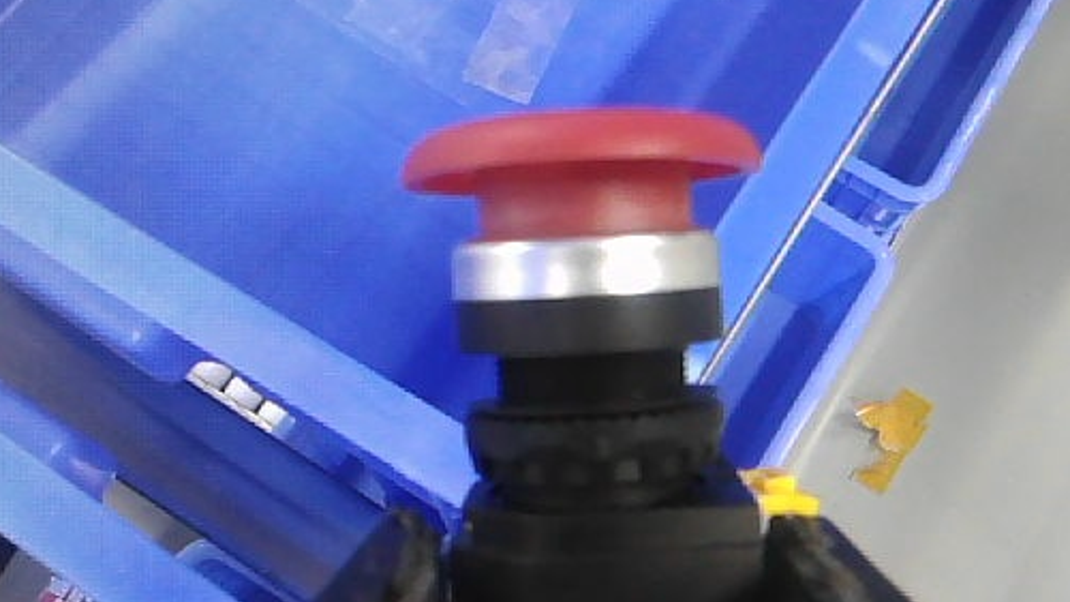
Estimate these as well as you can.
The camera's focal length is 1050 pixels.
Query: Edge to edge, how wide is the red cap? (Unit: inches)
Result: Something like 0.5 in.
Query: real length of the red cap? (Unit: inches)
Result: close to 1.5 in
Query: In this picture, how far from the camera is the red cap? (Unit: inches)
Result: Roughly 4.3 in.
